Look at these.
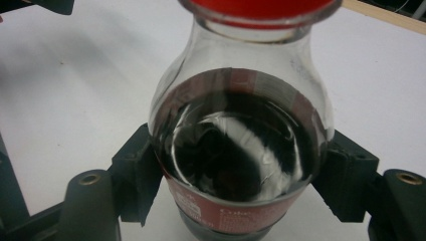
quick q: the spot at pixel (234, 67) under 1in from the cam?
No.

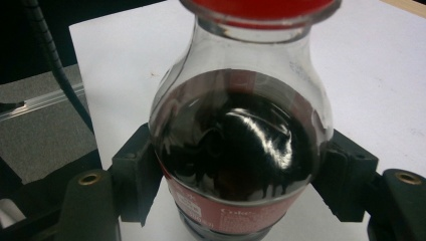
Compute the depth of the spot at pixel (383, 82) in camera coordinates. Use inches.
10.0

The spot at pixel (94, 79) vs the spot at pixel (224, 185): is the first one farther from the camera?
Yes.

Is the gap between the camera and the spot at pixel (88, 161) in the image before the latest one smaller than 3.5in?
No.

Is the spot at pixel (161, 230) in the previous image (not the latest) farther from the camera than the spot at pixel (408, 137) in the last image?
No.

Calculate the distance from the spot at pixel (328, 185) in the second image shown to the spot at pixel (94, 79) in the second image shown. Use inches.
11.2

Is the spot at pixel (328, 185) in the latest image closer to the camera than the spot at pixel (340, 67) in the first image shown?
Yes.

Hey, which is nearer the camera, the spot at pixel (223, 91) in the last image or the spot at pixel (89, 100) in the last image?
spot at pixel (223, 91) in the last image

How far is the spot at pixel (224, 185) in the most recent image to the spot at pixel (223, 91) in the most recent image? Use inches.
1.2

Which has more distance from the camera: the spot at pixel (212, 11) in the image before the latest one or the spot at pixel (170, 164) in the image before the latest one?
spot at pixel (170, 164) in the image before the latest one

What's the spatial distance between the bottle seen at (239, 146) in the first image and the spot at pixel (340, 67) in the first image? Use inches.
10.5

